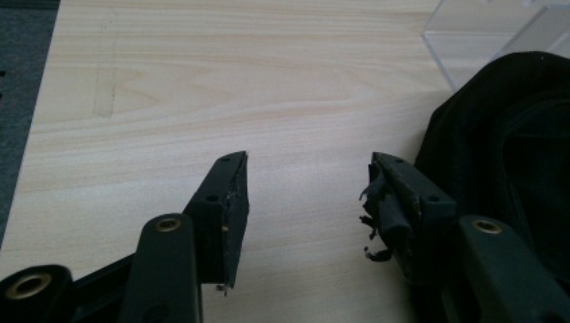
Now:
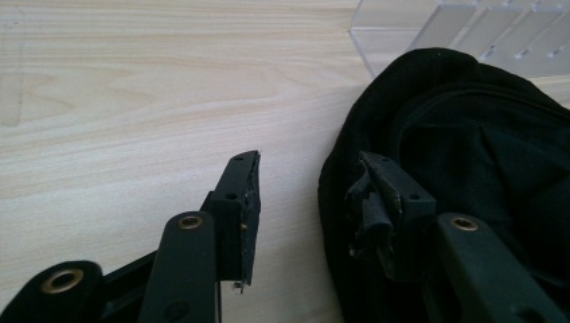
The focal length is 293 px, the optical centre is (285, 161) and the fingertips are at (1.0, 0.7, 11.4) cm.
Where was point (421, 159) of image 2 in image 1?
[525, 171]
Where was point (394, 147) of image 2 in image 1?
[496, 156]
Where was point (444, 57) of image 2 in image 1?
[546, 61]
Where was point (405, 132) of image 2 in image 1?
[506, 140]
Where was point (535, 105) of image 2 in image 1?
out of view
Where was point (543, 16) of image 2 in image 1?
out of view
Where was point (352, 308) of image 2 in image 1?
out of view
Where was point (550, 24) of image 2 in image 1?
out of view
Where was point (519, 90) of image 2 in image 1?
out of view
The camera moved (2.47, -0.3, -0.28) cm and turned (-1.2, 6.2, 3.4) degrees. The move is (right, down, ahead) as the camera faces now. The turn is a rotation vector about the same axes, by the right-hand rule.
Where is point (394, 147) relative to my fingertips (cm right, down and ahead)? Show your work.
Match in image 1: (496, 156)
Lens distortion: small
With the camera's turn undone = (496, 156) rotated by (1.2, -6.2, -3.4) degrees = (451, 140)
Shift in x = 451 - 394 = 57 px
Pixels from centre = 451 - 285 = 166 px
Depth = (focal length * move right - pixels from centre * move ahead) / shift = (293 * 2.47 - 166 * (-0.28)) / 57 = (723.71 - (-46.48)) / 57 = 770.19 / 57 = 13.5 cm
Right of the camera = (x - centre x) * depth / focal length = (394 - 285) * 13.5 / 293 = 5.0 cm
Down from the camera = (y - centre y) * depth / focal length = (147 - 161) * 13.5 / 293 = -0.6 cm
Offset = (right, down, depth) - fingertips = (5.0, -0.6, 13.5) - (1.0, 0.7, 11.4) = (4.0, -1.3, 2.1) cm
Between the fingers? no
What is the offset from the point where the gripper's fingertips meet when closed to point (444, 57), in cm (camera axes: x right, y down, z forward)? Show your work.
Match in image 1: (546, 61)
Lens distortion: small
With the camera's turn undone = (546, 61) rotated by (1.2, -6.2, -3.4) degrees = (490, 49)
Shift in x = 490 - 444 = 46 px
Pixels from centre = 490 - 285 = 205 px
Depth = (focal length * move right - pixels from centre * move ahead) / shift = (293 * 2.47 - 205 * (-0.28)) / 46 = (723.71 - (-57.4)) / 46 = 781.11 / 46 = 17.0 cm
Right of the camera = (x - centre x) * depth / focal length = (444 - 285) * 17.0 / 293 = 9.2 cm
Down from the camera = (y - centre y) * depth / focal length = (57 - 161) * 17.0 / 293 = -6.0 cm
Offset = (right, down, depth) - fingertips = (9.2, -6.0, 17.0) - (1.0, 0.7, 11.4) = (8.2, -6.7, 5.6) cm
Between the fingers? no
